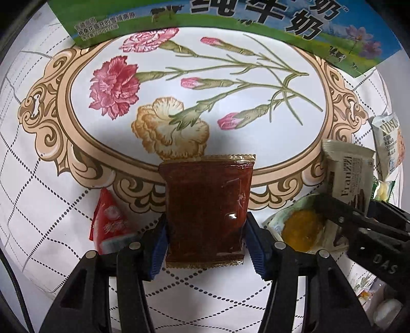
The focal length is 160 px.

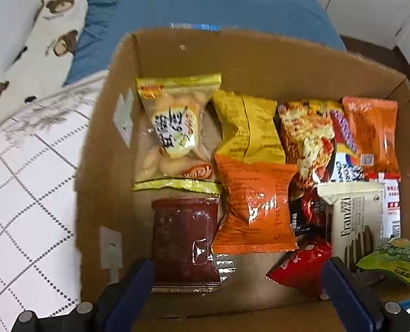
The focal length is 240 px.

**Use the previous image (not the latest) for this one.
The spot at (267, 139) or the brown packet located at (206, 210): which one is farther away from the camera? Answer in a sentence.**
The spot at (267, 139) is the more distant one.

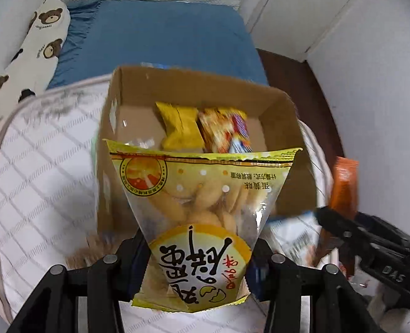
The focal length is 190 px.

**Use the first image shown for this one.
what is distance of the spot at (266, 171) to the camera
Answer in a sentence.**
I'd estimate 132 millimeters.

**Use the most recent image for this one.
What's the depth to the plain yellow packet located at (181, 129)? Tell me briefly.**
320 millimeters.

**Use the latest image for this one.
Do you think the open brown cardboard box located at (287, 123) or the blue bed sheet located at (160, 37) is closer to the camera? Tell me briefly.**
The open brown cardboard box.

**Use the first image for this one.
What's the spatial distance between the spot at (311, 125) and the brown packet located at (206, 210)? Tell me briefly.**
132 millimeters

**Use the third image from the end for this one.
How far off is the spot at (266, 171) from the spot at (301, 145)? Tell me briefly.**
Straight line: 46 millimeters.

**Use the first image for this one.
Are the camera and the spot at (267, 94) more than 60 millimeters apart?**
yes

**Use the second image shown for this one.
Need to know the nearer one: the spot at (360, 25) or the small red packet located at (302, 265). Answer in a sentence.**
The small red packet located at (302, 265) is the nearer one.

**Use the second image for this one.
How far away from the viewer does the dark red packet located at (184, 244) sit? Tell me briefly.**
About 198 millimeters from the camera.

